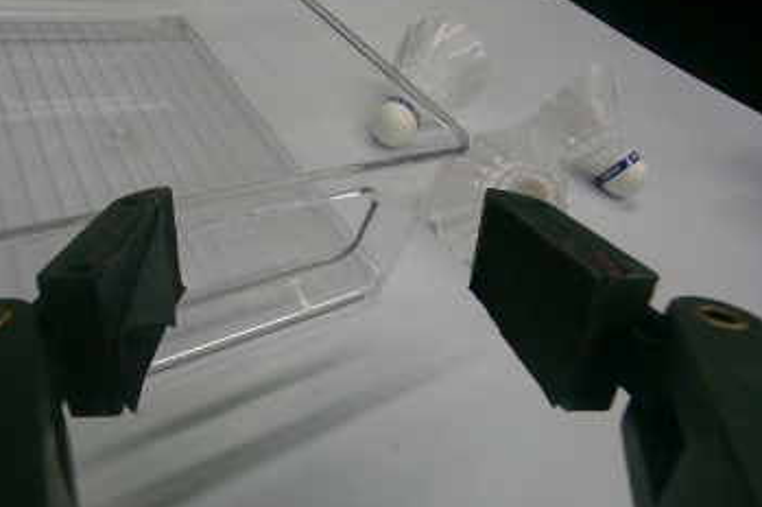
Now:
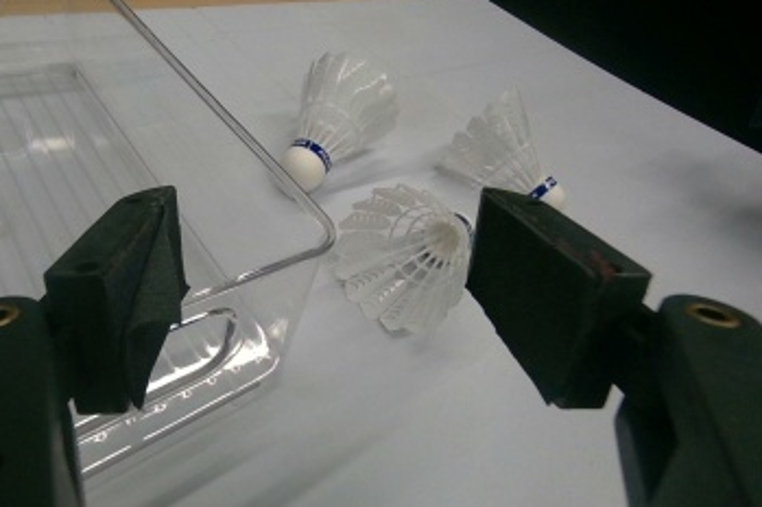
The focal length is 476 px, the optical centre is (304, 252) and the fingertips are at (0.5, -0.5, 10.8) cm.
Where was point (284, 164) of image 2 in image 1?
[379, 117]
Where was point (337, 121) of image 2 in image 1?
[432, 80]
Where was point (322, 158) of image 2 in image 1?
[414, 115]
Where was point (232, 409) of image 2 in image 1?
[336, 317]
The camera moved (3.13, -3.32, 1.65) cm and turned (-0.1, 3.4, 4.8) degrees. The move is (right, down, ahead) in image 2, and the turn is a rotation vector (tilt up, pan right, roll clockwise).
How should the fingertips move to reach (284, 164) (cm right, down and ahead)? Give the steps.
In image 1: (379, 117)
Lens distortion: small
Corrected for the turn = (379, 117) rotated by (0.1, -3.4, -4.8) degrees = (339, 112)
Shift in x = 339 - 284 = 55 px
Pixels from centre = 339 - 304 = 35 px
Depth = (focal length × move right - pixels from centre × move ahead) / shift = (476 × 3.13 - 35 × 1.65) / 55 = (1489.88 - 57.75) / 55 = 1432.13 / 55 = 26.0 cm
Right of the camera = (x - centre x) × depth / focal length = (284 - 304) × 26.0 / 476 = -1.1 cm
Down from the camera = (y - centre y) × depth / focal length = (164 - 252) × 26.0 / 476 = -4.8 cm
Offset = (right, down, depth) - fingertips = (-1.1, -4.8, 26.0) - (0.5, -0.5, 10.8) = (-1.6, -4.3, 15.2) cm
Between the fingers? no
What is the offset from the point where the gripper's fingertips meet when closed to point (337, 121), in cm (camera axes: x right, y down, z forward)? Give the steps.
In image 1: (432, 80)
Lens distortion: small
Corrected for the turn = (432, 80) rotated by (0.1, -3.4, -4.8) degrees = (388, 73)
Shift in x = 388 - 337 = 51 px
Pixels from centre = 388 - 304 = 84 px
Depth = (focal length × move right - pixels from centre × move ahead) / shift = (476 × 3.13 - 84 × 1.65) / 51 = (1489.88 - 138.6) / 51 = 1351.28 / 51 = 26.5 cm
Right of the camera = (x - centre x) × depth / focal length = (337 - 304) × 26.5 / 476 = 1.8 cm
Down from the camera = (y - centre y) × depth / focal length = (121 - 252) × 26.5 / 476 = -7.3 cm
Offset = (right, down, depth) - fingertips = (1.8, -7.3, 26.5) - (0.5, -0.5, 10.8) = (1.3, -6.8, 15.7) cm
Between the fingers? no
